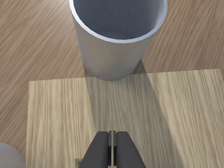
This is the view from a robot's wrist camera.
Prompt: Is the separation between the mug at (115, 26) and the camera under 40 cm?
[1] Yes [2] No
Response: 1

